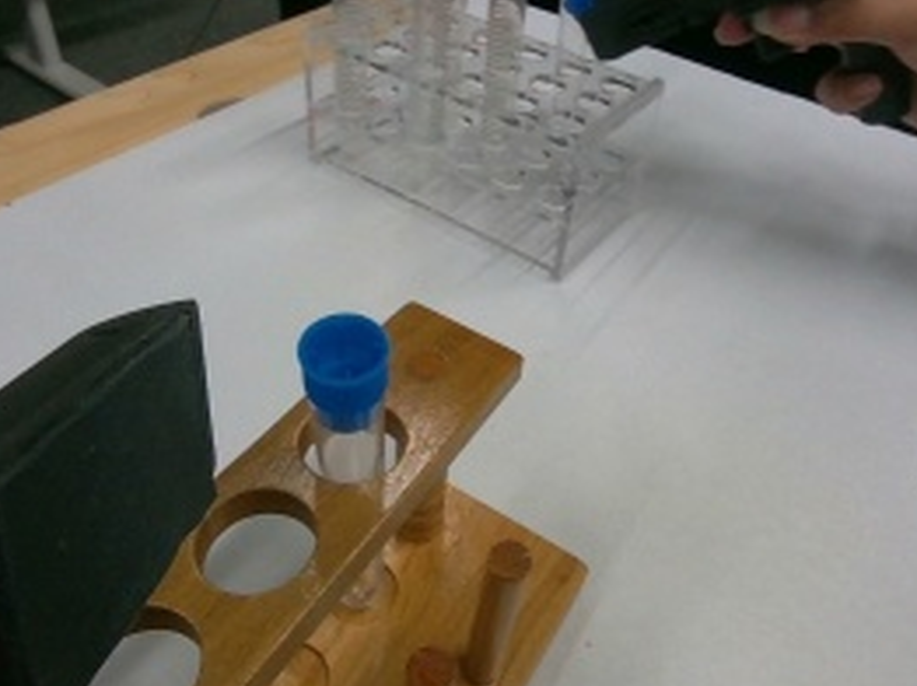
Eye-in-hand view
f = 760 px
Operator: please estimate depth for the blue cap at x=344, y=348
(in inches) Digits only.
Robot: 5.5
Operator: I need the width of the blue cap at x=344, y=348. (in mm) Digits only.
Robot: 15
